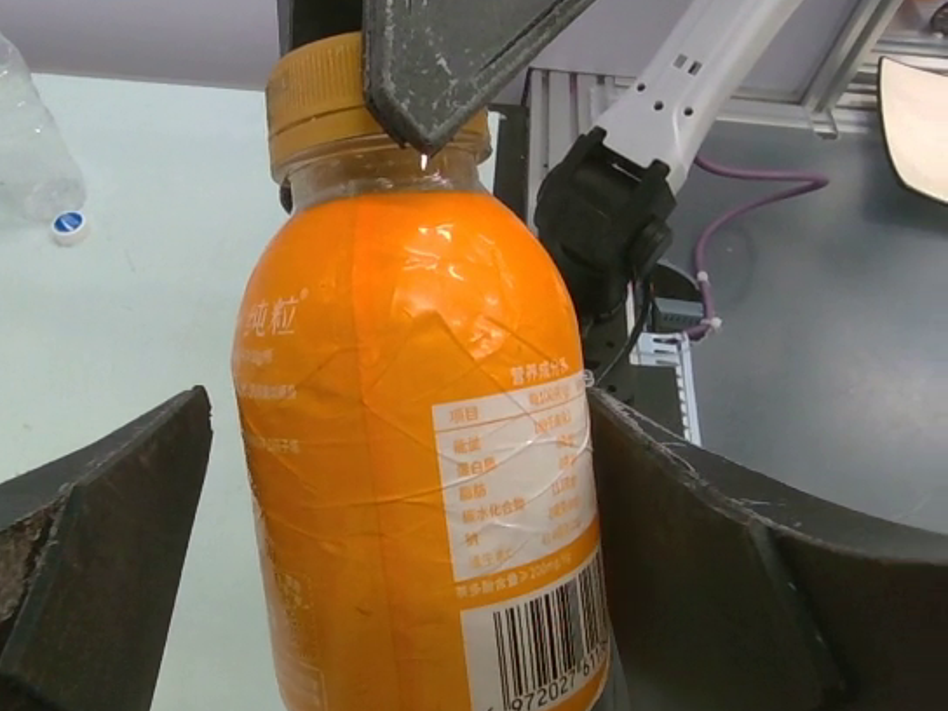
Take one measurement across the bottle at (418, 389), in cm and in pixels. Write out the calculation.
Actual size ≈ 5.7 cm
Edges: (239, 410), (581, 371)
Size in pixels = sqrt((581 - 239)^2 + (410 - 371)^2) = 344 px
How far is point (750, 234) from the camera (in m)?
0.602
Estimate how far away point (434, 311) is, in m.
0.097
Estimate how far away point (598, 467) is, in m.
0.131
